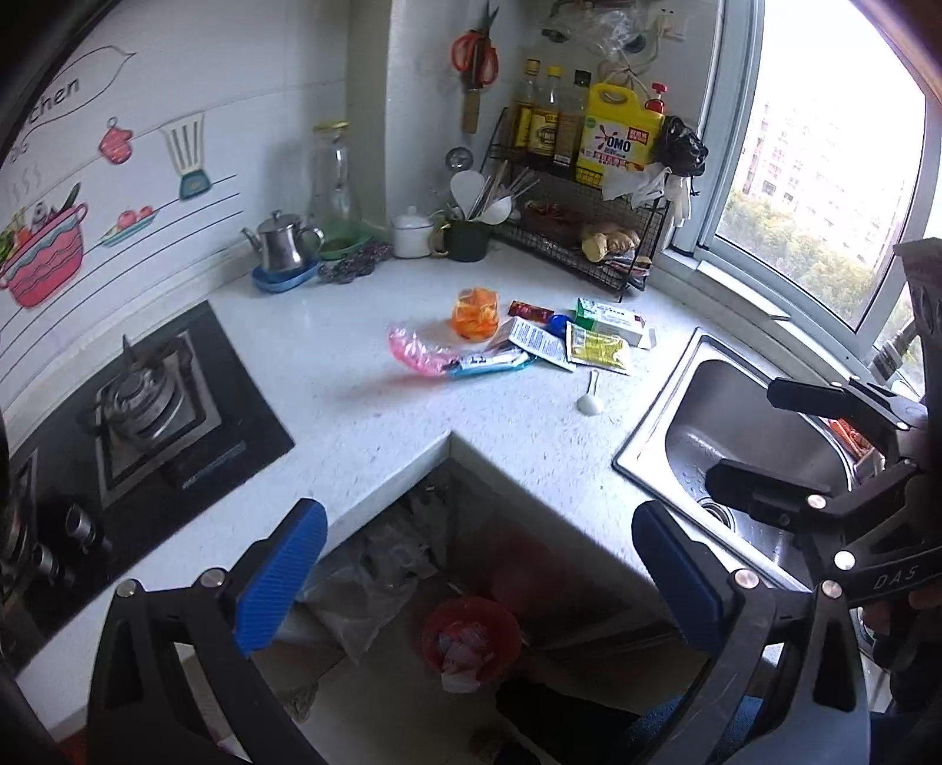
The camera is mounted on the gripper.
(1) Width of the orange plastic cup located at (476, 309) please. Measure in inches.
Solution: 2.3 in
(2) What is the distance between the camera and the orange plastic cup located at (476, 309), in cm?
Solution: 44.3 cm
